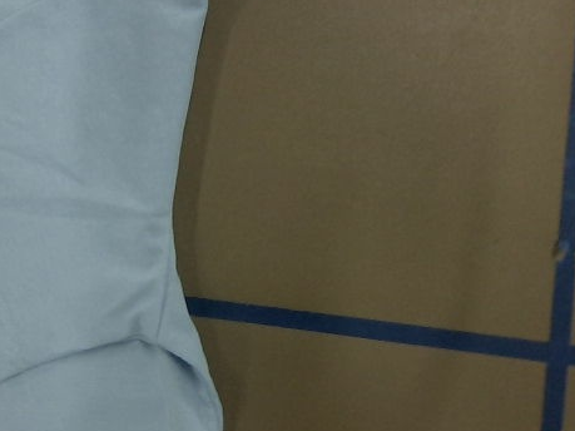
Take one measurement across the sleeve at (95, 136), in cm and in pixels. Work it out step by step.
Physical size ≈ 18.2 cm
Endpoints: (40, 0), (163, 305)
Size in the image = √((163 - 40)² + (305 - 0)²) = 329 px
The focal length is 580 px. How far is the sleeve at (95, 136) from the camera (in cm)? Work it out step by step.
Distance = focal length × physical size / size in the image = 580 × 18.2 / 329 = 32.1 cm
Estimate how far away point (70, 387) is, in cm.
30.2
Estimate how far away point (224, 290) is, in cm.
30.1
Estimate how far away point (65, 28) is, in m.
0.32
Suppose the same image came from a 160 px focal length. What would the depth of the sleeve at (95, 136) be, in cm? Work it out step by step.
Distance = focal length × physical size / size in the image = 160 × 18.2 / 329 = 8.9 cm
